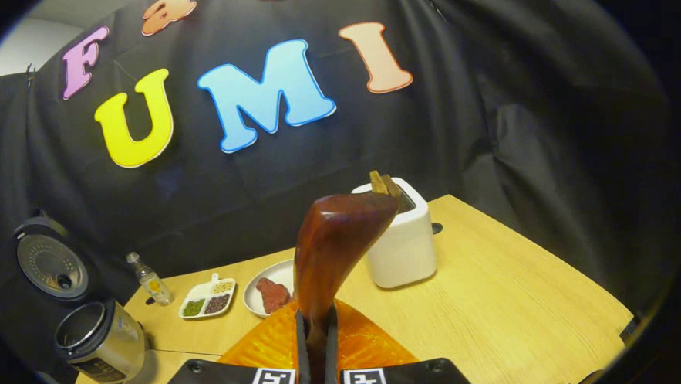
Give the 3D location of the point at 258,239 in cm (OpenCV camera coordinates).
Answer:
(-25.6, 17.2, 73.9)

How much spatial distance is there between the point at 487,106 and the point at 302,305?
896 mm

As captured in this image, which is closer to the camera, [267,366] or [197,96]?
[267,366]

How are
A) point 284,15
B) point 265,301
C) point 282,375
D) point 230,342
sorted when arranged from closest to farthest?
point 282,375 < point 230,342 < point 265,301 < point 284,15

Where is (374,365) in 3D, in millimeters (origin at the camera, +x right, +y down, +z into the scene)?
(15, 76, 73)

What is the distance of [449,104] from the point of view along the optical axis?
0.71 metres

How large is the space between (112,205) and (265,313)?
2.267 ft

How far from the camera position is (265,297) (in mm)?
470

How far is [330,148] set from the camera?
0.71 m

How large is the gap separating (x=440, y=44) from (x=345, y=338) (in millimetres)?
927

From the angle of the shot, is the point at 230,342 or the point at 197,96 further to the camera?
the point at 197,96

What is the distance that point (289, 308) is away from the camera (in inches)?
4.63

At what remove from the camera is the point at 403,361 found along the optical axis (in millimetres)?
75

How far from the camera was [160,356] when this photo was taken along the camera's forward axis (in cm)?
29.9

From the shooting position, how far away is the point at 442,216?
0.61 meters

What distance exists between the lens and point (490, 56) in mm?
579

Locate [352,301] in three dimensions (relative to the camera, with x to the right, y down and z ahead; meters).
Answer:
(0.027, 0.231, 0.421)

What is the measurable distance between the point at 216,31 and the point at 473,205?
1.09 meters

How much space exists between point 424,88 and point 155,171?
915 mm

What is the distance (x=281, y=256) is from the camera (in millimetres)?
670

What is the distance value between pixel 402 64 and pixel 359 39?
0.17 meters

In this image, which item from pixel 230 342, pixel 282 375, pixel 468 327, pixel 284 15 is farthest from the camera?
pixel 284 15

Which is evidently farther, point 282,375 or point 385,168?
point 385,168
